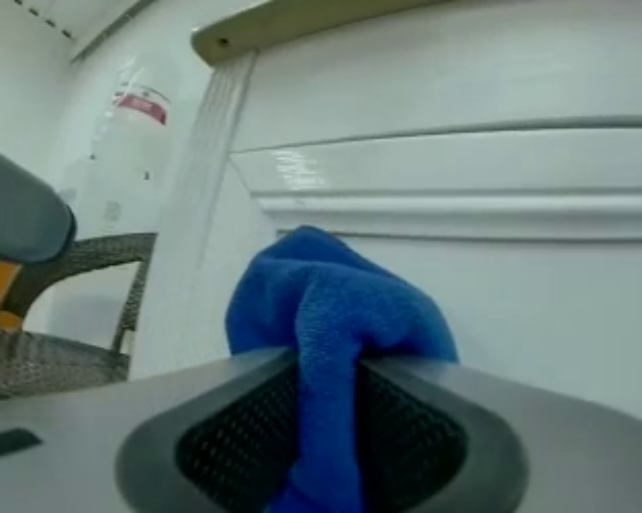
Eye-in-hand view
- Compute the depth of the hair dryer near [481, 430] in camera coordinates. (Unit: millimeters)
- I don't see the hair dryer anywhere in the frame.
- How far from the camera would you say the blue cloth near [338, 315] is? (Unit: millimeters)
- About 104 millimetres
